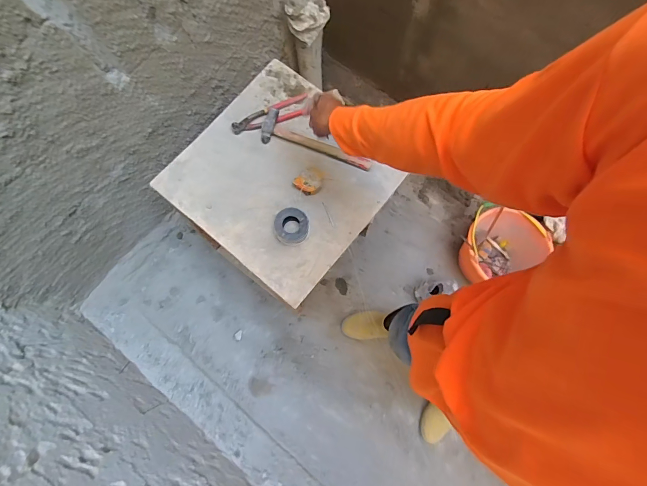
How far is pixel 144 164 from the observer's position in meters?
1.059

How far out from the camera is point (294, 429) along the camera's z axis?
121.5 centimetres

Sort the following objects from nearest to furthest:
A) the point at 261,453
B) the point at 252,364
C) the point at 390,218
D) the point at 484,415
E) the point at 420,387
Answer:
the point at 484,415, the point at 420,387, the point at 261,453, the point at 252,364, the point at 390,218

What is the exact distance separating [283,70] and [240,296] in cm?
81.9

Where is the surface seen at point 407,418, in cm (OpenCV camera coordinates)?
(29.4, 61.3, 121.7)

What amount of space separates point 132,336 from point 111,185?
0.588 metres

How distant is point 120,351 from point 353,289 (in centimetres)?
88.7

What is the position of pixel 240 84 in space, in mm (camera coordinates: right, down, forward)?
(-287, -550, 1181)

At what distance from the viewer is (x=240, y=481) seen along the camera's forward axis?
107.3 centimetres

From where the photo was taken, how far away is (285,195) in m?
0.886

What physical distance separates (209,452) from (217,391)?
197 millimetres

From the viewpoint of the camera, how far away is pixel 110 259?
3.995 feet

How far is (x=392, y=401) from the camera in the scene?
4.046 ft

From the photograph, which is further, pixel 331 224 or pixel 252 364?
pixel 252 364

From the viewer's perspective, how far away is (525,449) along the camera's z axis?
308 mm

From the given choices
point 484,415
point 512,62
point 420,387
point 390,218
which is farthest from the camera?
point 390,218

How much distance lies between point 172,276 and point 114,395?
0.499 m

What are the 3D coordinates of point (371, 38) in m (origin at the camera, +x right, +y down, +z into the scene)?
(0.186, -0.796, 1.344)

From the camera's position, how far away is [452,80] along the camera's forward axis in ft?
3.830

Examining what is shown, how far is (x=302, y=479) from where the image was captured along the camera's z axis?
3.764 ft

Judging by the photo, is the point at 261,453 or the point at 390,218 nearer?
the point at 261,453

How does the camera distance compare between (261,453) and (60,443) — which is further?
(261,453)

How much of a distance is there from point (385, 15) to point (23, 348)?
1.540 meters
